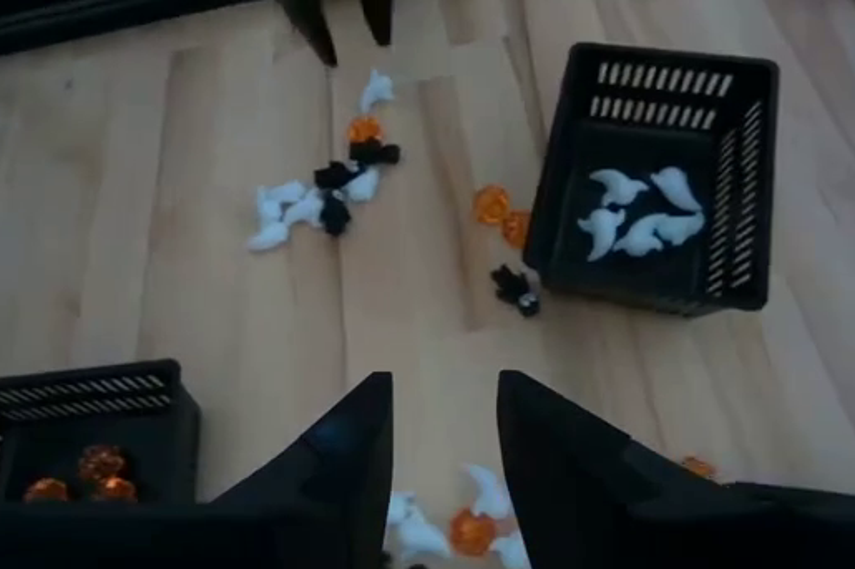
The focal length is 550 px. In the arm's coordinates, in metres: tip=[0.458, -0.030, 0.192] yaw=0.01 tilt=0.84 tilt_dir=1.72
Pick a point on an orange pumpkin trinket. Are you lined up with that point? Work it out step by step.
Orange pumpkin trinket: at (473, 530)
Where the gripper would land if lowered vertically: (471, 504)
Gap right in the image ≈ 0.000 m
Gap up in the image ≈ -0.012 m
Image right, in the arm's axes = (cos(yaw), sin(yaw)) = (cos(0.01), sin(0.01)) = (1.000, 0.010)
Image up, in the arm's axes = (-sin(yaw), cos(yaw)) = (-0.010, 1.000)
Move = gap right · image right + gap up · image up = 0.000 · (1.000, 0.010) + (-0.012) · (-0.010, 1.000) = (0.000, -0.012) m
Target = tip + move = (0.458, -0.030) + (0.000, -0.012) = (0.458, -0.042) m
Length of the move = √(0.000² + (-0.012)²) = 0.012 m
Lined up (within 0.02 m)? 0.012 < 0.02, so yes
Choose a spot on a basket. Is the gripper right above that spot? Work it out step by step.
Basket: at (661, 108)
Where the gripper would land if lowered vertically: (471, 504)
Gap right in the image ≈ 0.134 m
Gap up in the image ≈ 0.230 m
Image right, in the arm's axes = (cos(yaw), sin(yaw)) = (cos(0.01), sin(0.01)) = (1.000, 0.010)
Image up, in the arm's axes = (-sin(yaw), cos(yaw)) = (-0.010, 1.000)
Move = gap right · image right + gap up · image up = 0.134 · (1.000, 0.010) + 0.230 · (-0.010, 1.000) = (0.132, 0.231) m
Target = tip + move = (0.458, -0.030) + (0.132, 0.231) = (0.590, 0.201) m
Length of the move = √(0.132² + 0.231²) = 0.266 m
Lined up (within 0.02 m)? 0.266 ≥ 0.02, so no
